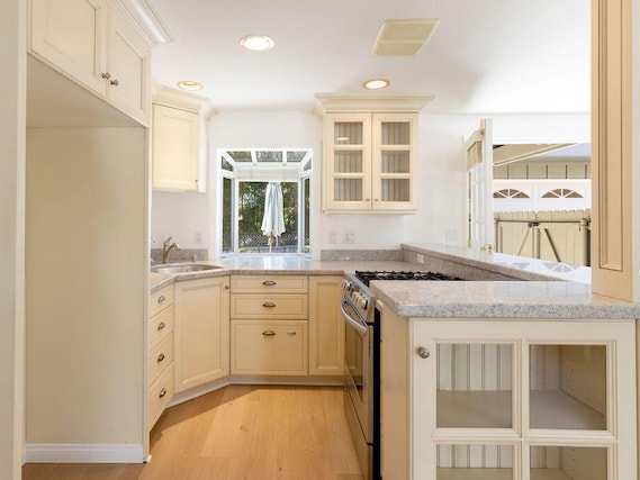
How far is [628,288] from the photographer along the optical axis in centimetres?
101

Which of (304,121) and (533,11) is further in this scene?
(304,121)

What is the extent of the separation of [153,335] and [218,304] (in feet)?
2.06

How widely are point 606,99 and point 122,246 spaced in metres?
2.04

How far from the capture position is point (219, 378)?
2747 mm

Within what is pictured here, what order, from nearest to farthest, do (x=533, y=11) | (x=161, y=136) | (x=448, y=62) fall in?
(x=533, y=11), (x=448, y=62), (x=161, y=136)

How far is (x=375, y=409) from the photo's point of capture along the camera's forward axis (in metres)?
1.73

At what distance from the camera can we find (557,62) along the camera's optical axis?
2415mm

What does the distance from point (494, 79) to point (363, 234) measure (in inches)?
61.0

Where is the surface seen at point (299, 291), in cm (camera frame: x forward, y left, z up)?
(280, 15, -38)

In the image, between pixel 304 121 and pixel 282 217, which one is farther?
pixel 282 217

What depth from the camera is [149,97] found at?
195 cm

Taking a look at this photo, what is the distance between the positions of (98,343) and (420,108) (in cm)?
272

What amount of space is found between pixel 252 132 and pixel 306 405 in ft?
7.45

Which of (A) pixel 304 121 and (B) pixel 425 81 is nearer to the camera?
(B) pixel 425 81

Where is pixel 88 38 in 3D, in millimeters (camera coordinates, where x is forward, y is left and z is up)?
(1416, 849, 738)

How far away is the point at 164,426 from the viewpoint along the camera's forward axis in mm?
2265

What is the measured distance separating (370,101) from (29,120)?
7.28ft

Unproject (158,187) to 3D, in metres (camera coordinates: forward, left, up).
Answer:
(2.90, 1.22, 0.40)

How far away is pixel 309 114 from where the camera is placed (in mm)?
3407

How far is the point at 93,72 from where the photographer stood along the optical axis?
1.45 meters

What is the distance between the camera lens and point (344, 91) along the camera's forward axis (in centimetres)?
293

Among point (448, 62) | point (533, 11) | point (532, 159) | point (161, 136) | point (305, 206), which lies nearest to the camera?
point (533, 11)
